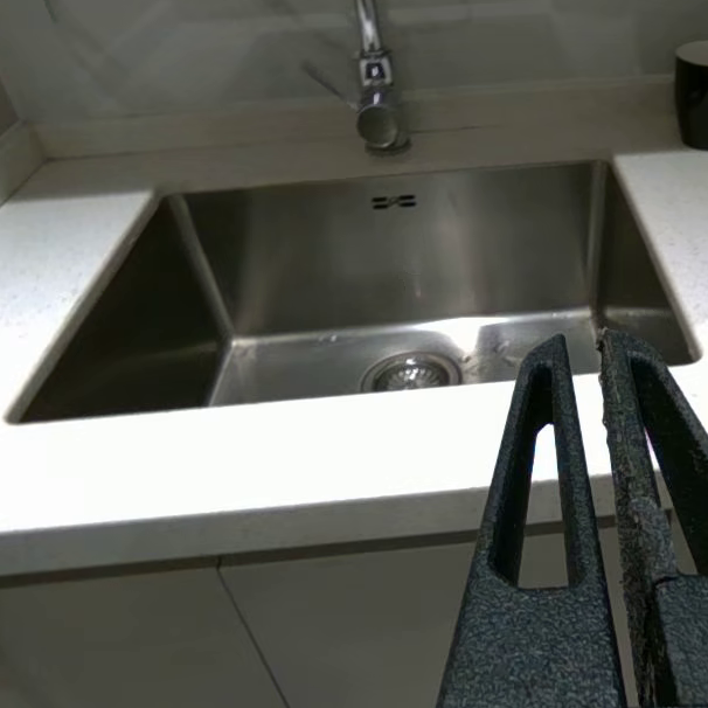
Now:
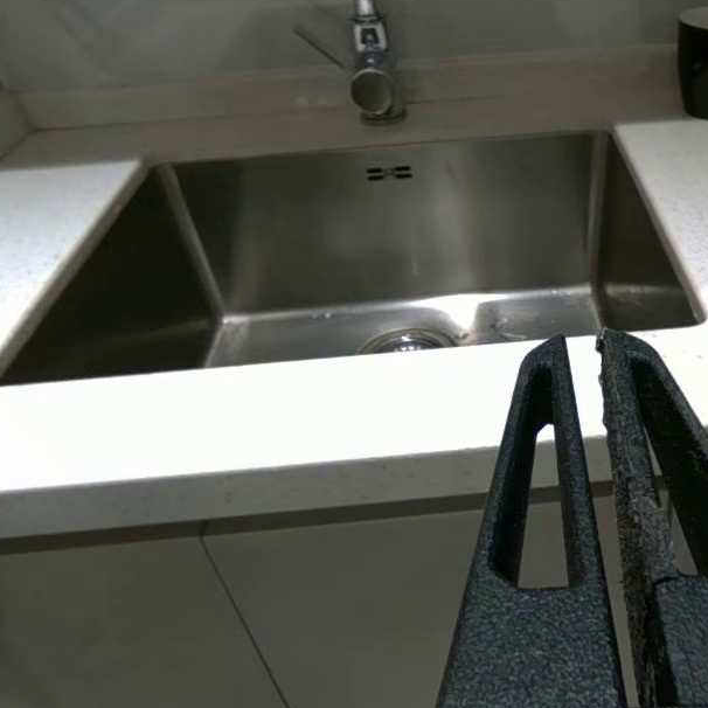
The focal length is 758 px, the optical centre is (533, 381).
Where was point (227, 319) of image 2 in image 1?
[235, 342]
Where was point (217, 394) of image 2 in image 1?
[230, 432]
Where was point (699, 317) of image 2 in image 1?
[694, 354]
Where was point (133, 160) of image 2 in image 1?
[145, 191]
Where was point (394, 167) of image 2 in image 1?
[398, 196]
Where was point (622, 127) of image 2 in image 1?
[620, 159]
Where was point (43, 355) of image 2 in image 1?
[63, 389]
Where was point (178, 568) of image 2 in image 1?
[195, 597]
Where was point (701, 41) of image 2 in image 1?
[698, 73]
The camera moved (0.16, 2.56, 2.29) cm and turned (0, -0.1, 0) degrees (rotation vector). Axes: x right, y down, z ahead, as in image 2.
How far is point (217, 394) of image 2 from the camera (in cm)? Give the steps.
In image 1: (230, 432)
Lens distortion: small
Without the rotation = (230, 432) rotated by (0, 0.1, 0) degrees = (232, 432)
Parallax in y = 432 - 394 = 38 px
Pixels from centre = 432 - 381 = 51 px
Depth = (focal length * move down - pixels from centre * move ahead) / parallax = (758 * 2.56 - 51 * 2.29) / 38 = (1940.48 - 116.79) / 38 = 1823.69 / 38 = 48.0 cm
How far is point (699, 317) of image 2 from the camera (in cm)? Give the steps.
In image 1: (694, 354)
Lens distortion: small
Without the rotation = (694, 354) rotated by (0, 0.1, 0) degrees = (695, 354)
Parallax in y = 354 - 317 = 37 px
Pixels from centre = 354 - 381 = -27 px
Depth = (focal length * move down - pixels from centre * move ahead) / parallax = (758 * 2.56 - (-27) * 2.29) / 37 = (1940.48 - (-61.83)) / 37 = 2002.31 / 37 = 54.1 cm
